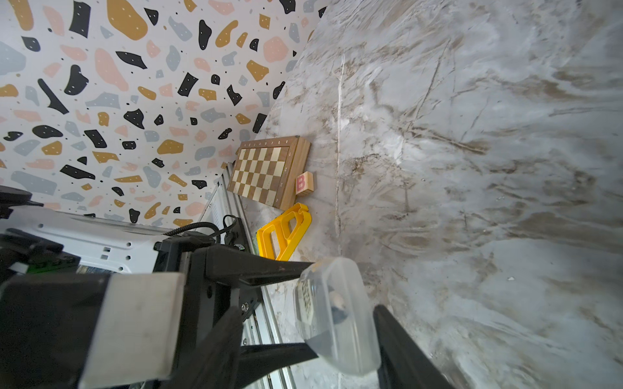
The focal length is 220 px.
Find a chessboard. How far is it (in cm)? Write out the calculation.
Pixel: (269, 165)
Edges: (258, 201), (277, 138)
Size in pixels = sqrt((277 - 258)**2 + (201 - 138)**2) = 66 px
Actual size ~ 11.8 cm
Depth = focal length * actual size / size in pixels = 220 * 11.8 / 66 = 39.3 cm
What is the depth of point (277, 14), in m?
0.50
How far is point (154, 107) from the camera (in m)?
0.51
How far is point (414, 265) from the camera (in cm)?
21.5
